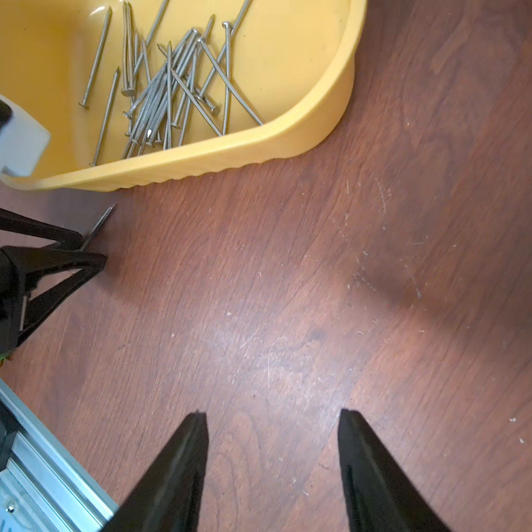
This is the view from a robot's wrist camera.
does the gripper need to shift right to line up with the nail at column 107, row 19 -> no
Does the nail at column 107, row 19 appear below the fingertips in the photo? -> No.
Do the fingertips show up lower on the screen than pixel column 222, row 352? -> Yes.
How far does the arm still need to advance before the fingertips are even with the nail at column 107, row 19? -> That'd be 21.9 cm.
